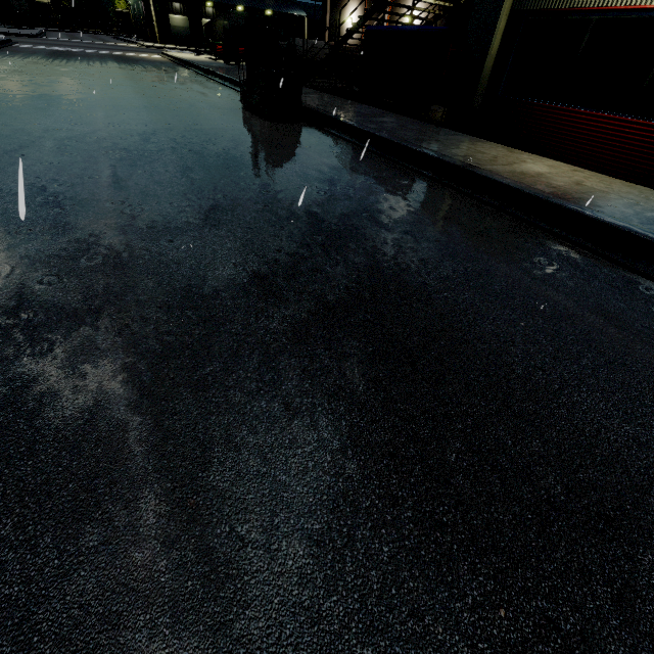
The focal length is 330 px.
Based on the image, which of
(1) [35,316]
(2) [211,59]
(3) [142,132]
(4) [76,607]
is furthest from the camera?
(2) [211,59]

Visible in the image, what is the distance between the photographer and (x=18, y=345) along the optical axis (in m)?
2.21

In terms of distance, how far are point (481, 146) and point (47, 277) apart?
28.1 ft

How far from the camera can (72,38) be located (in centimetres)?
4575

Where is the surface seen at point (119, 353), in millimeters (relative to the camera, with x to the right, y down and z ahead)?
(-1421, 178, 2234)

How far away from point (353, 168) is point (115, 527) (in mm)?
6407

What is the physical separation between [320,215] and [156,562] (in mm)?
3952

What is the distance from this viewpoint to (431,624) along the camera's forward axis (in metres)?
1.29

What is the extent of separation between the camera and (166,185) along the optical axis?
4.76 metres

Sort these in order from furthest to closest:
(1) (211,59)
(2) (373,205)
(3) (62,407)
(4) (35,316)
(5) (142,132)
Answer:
(1) (211,59) → (5) (142,132) → (2) (373,205) → (4) (35,316) → (3) (62,407)

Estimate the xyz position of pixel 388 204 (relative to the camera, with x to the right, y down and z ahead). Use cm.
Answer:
(93, -183, 489)

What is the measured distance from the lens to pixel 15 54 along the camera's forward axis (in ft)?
62.6

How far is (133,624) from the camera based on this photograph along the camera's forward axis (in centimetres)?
122

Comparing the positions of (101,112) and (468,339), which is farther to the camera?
(101,112)

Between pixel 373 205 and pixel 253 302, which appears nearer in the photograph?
pixel 253 302

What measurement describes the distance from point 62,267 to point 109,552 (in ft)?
8.62

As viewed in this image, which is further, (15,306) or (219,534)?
(15,306)

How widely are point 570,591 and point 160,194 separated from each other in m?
5.40

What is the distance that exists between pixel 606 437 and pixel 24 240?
515 cm

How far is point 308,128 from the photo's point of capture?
9.02 metres

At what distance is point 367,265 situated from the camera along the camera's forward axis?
136 inches

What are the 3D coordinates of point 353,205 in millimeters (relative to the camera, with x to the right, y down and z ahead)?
(378, -1756, 4742)

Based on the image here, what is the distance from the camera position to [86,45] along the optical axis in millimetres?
33906
